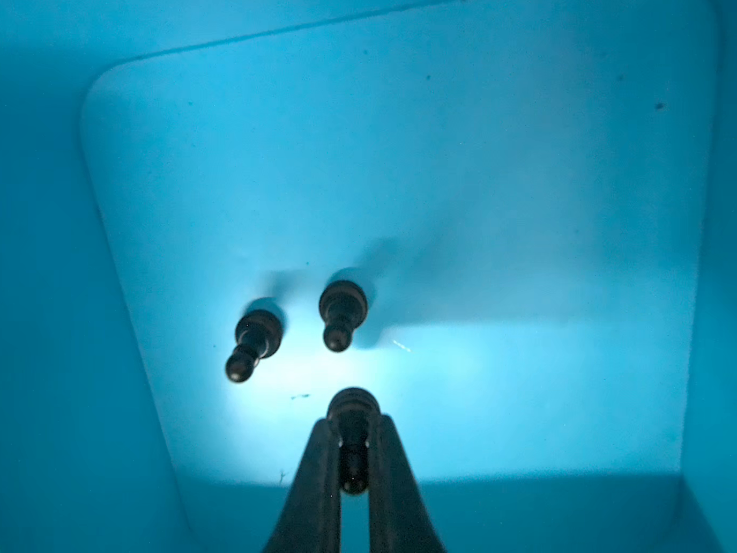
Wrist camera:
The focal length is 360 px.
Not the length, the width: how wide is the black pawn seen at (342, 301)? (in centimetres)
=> 1.4
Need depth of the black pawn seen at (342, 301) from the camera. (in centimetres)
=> 11.0
